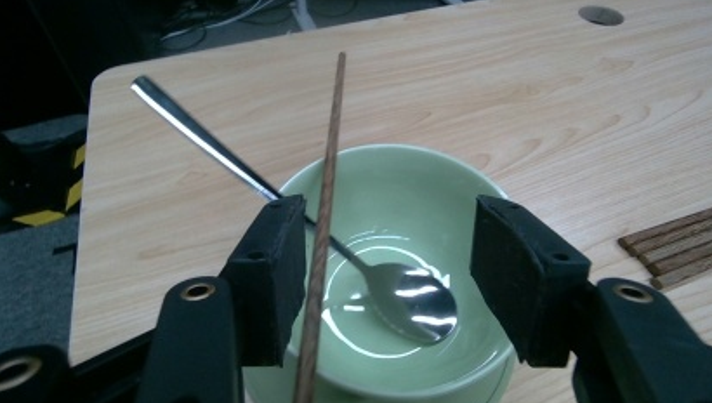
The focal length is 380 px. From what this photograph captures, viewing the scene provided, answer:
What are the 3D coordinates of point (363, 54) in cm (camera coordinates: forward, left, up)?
(38.5, -0.8, 15.0)

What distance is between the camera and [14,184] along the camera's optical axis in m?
1.07

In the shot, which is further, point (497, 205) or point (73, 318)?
point (73, 318)

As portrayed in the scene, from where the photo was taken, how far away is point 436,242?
0.707 feet

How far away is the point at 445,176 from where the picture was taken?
19.8 cm

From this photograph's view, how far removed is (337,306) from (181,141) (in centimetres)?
19.6

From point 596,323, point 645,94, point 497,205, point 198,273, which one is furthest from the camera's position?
point 645,94

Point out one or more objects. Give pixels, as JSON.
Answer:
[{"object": "green bowl", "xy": [471, 193]}]

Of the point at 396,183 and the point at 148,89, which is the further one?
the point at 396,183

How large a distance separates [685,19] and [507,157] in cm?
34.0

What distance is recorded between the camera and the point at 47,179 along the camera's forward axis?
1097 mm

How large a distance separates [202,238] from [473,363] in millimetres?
181

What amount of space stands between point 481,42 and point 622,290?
39.2cm

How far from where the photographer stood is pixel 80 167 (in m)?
1.13

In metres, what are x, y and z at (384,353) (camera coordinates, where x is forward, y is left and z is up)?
(0.188, -0.014, -0.076)

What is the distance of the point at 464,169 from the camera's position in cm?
19.0

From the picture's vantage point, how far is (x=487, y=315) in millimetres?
179

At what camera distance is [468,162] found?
0.953 feet
